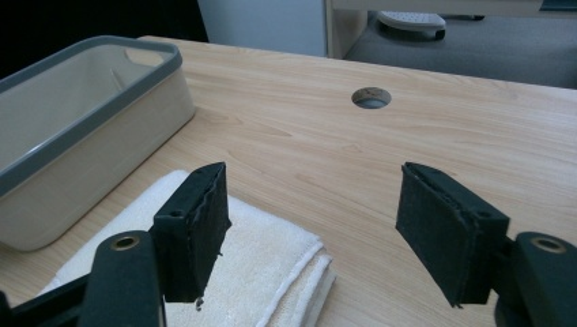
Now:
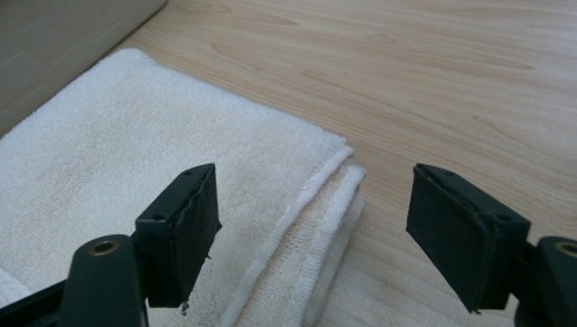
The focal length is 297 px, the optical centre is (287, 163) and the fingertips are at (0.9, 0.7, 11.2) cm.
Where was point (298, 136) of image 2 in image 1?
[288, 237]
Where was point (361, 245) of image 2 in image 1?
[333, 308]
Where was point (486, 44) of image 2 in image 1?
[425, 155]
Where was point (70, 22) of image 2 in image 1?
[129, 140]
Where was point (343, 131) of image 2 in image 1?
[323, 222]
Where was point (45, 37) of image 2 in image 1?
[113, 152]
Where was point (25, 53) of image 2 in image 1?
[99, 165]
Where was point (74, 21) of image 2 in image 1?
[132, 138]
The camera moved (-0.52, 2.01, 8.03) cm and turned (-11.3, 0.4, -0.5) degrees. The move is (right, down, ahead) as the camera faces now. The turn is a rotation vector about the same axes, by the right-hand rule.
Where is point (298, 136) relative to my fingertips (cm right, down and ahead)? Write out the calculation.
In image 1: (288, 237)
Lens distortion: small
With the camera's turn undone = (288, 237) rotated by (11.3, -0.4, 0.5) degrees = (286, 177)
Shift in y = 177 - 136 = 41 px
Pixels from centre = 177 - 163 = 14 px
Depth = (focal length * move down - pixels from centre * move ahead) / shift = (297 * 2.01 - 14 * 8.03) / 41 = (596.97 - 112.42) / 41 = 484.55 / 41 = 11.8 cm
Right of the camera = (x - centre x) * depth / focal length = (298 - 287) * 11.8 / 297 = 0.4 cm
Down from the camera = (y - centre y) * depth / focal length = (136 - 163) * 11.8 / 297 = -1.1 cm
Offset = (right, down, depth) - fingertips = (0.4, -1.1, 11.8) - (0.9, 0.7, 11.2) = (-0.5, -1.8, 0.6) cm
Between the fingers? maybe
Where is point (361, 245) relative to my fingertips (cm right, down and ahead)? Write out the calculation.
In image 1: (333, 308)
Lens distortion: small
With the camera's turn undone = (333, 308) rotated by (11.3, -0.4, 0.5) degrees = (327, 241)
Shift in x = 327 - 361 = -34 px
Pixels from centre = 327 - 287 = 40 px
Depth = (focal length * move right - pixels from centre * move ahead) / shift = (297 * (-0.52) - 40 * 8.03) / (-34) = (-154.44 - 321.2) / (-34) = -475.64 / (-34) = 14.0 cm
Right of the camera = (x - centre x) * depth / focal length = (361 - 287) * 14.0 / 297 = 3.5 cm
Down from the camera = (y - centre y) * depth / focal length = (245 - 163) * 14.0 / 297 = 3.9 cm
Offset = (right, down, depth) - fingertips = (3.5, 3.9, 14.0) - (0.9, 0.7, 11.2) = (2.6, 3.2, 2.8) cm
Between the fingers? no
